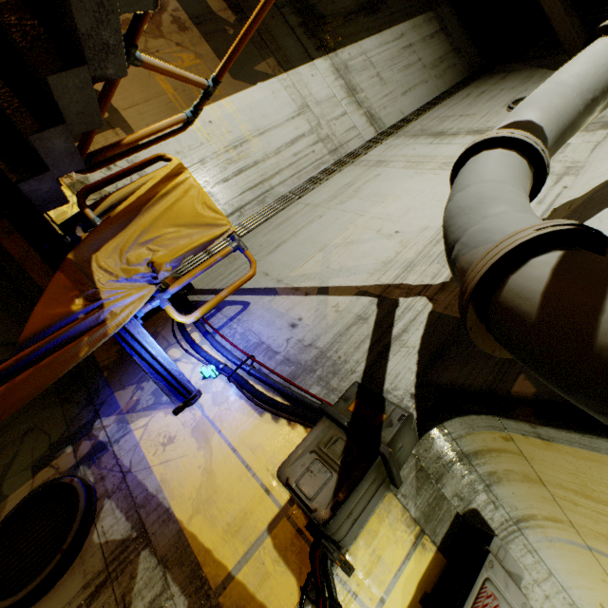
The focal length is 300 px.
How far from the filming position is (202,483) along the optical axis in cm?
224

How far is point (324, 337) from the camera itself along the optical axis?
297 cm

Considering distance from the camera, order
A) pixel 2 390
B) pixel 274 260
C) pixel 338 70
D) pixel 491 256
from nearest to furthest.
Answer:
pixel 491 256
pixel 2 390
pixel 274 260
pixel 338 70

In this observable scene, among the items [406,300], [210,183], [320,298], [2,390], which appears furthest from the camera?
[210,183]

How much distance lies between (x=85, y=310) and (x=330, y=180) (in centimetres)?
478

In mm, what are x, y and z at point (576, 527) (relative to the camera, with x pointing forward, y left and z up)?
(1961, -1756, -1443)

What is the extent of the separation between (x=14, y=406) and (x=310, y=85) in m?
7.22

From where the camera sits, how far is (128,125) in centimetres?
489

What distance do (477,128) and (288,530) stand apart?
7.12 meters

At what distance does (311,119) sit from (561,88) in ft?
16.2

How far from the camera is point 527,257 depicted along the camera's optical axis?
4.03ft

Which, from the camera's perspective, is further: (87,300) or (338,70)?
(338,70)

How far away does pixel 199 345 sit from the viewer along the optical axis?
10.7 ft

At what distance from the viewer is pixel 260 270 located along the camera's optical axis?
13.8 feet

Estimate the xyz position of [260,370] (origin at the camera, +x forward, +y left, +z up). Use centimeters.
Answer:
(288, 41, -63)

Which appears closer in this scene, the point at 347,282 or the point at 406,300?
the point at 406,300

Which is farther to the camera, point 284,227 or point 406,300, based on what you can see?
point 284,227

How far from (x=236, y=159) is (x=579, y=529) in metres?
6.23

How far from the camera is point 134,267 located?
2900mm

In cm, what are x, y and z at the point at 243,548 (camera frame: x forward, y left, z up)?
(187, 37, -151)

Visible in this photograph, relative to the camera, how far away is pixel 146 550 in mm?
2010

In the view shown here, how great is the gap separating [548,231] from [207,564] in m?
2.53

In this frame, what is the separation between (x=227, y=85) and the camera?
5695mm
